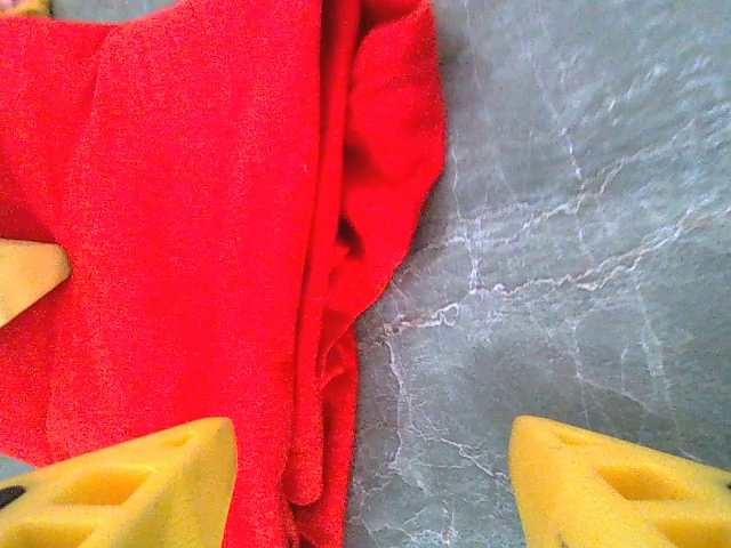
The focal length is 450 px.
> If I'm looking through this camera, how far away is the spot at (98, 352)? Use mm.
178 millimeters
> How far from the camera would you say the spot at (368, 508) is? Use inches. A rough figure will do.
6 inches
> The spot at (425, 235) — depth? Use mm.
134 millimeters
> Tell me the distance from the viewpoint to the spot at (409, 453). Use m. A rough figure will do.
0.13 meters
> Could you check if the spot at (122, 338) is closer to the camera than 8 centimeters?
No
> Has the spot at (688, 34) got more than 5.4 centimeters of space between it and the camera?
Yes
